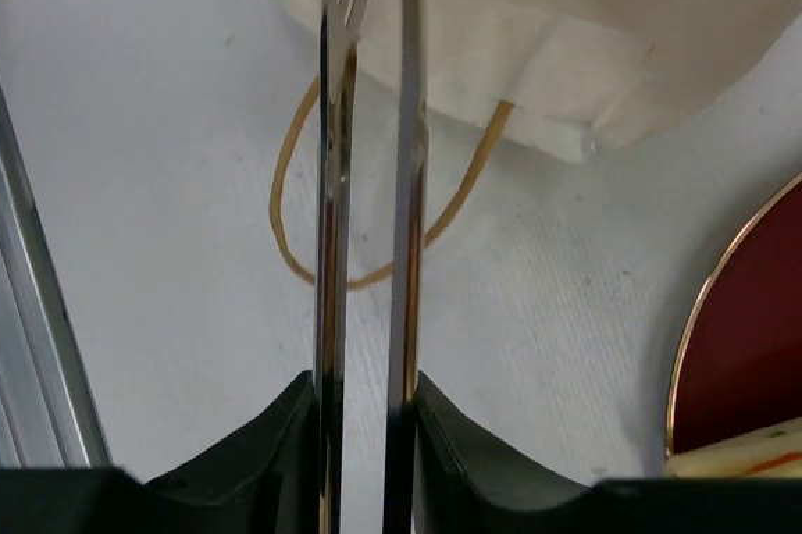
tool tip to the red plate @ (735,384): 20.8 centimetres.
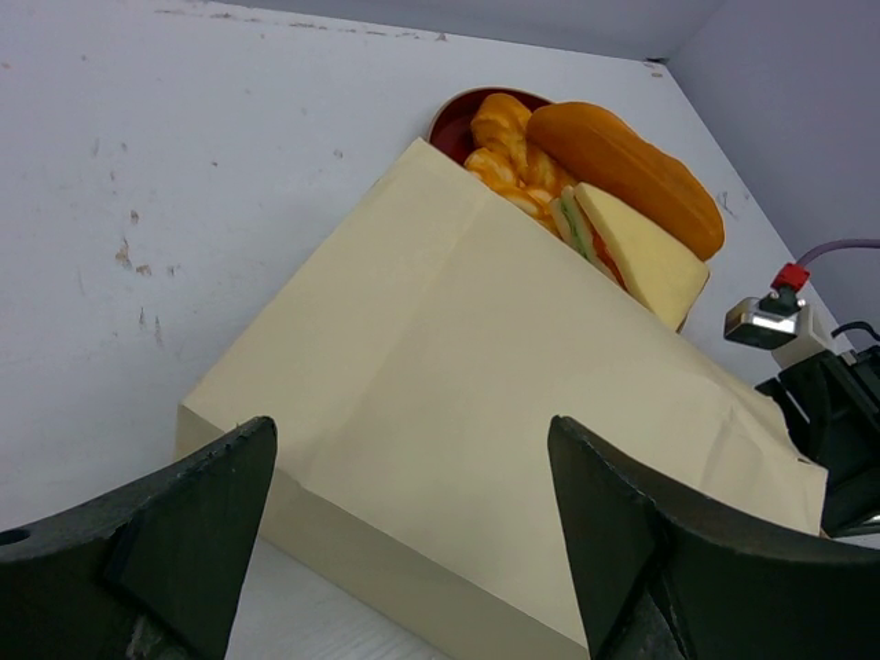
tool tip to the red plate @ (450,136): 39.7 centimetres.
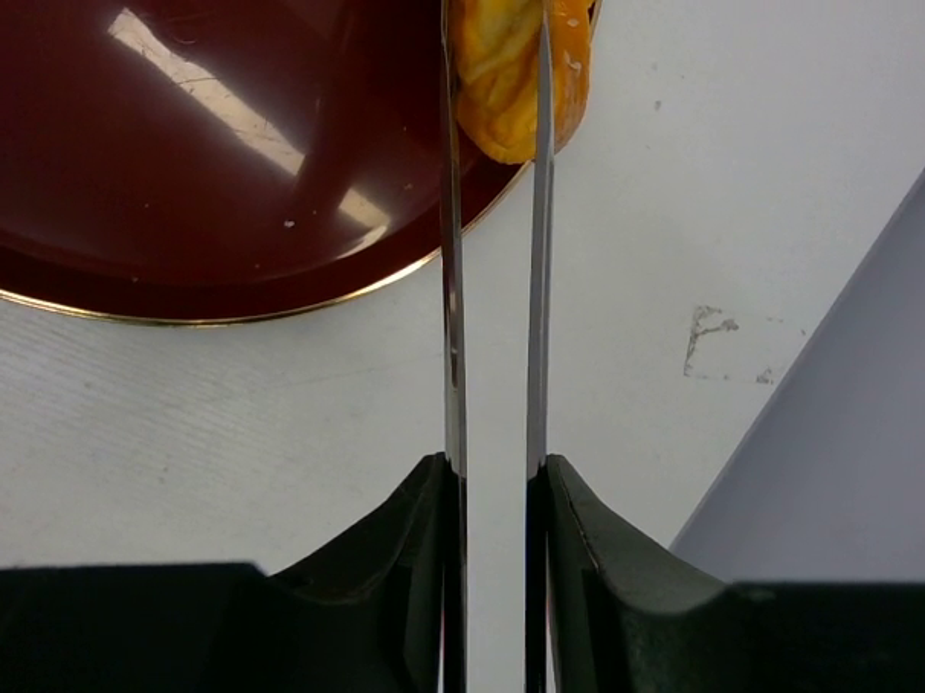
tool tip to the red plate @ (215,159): 15.2 centimetres.
